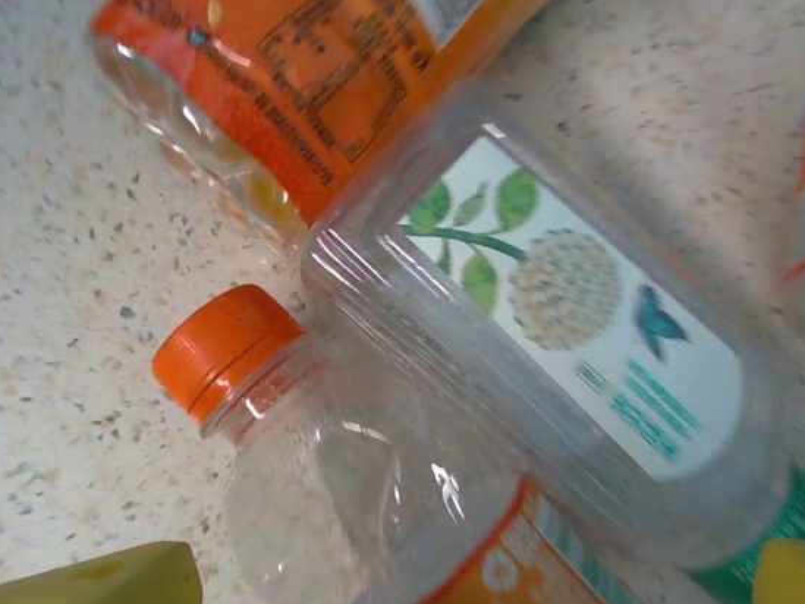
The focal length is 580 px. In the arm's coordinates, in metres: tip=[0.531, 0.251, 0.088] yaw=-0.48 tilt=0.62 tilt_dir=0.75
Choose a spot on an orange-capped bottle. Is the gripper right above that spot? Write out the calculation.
Orange-capped bottle: at (364, 527)
Where the gripper would land: (462, 555)
Error right in the image ≈ -0.018 m
Error up in the image ≈ 0.006 m
Image right, in the arm's axes = (cos(yaw), sin(yaw)) = (cos(-0.48), sin(-0.48)) = (0.887, -0.462)
Image up, in the arm's axes = (-sin(yaw), cos(yaw)) = (0.462, 0.887)
Move = error right · image right + error up · image up = -0.018 · (0.887, -0.462) + 0.006 · (0.462, 0.887) = (-0.013, 0.014) m
Target = tip + move = (0.531, 0.251) + (-0.013, 0.014) = (0.518, 0.265) m
Length of the move = √((-0.013)² + 0.014²) = 0.019 m
Lined up (within 0.02 m)? 0.019 < 0.02, so yes
